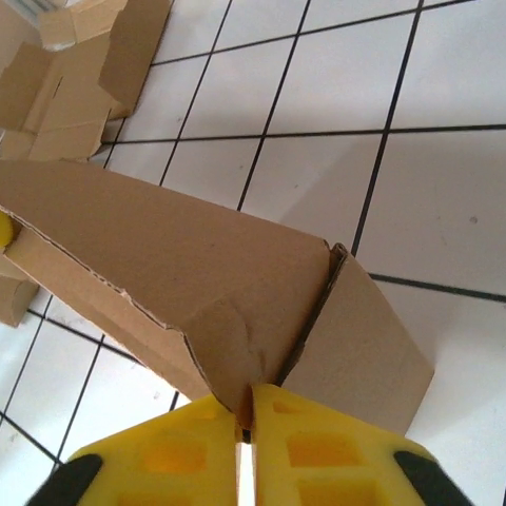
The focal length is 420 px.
left/right + up/down from the gripper's centerline to the box at pixel (228, 300)
(Unit: millimetres) A rough figure will do. Digits only. Use signs: + is left and down.
3, -30
How far into the scene is the box at pixel (228, 300), counting from the camera? (Unit: millimetres) A rough figure will do. Digits only.
78
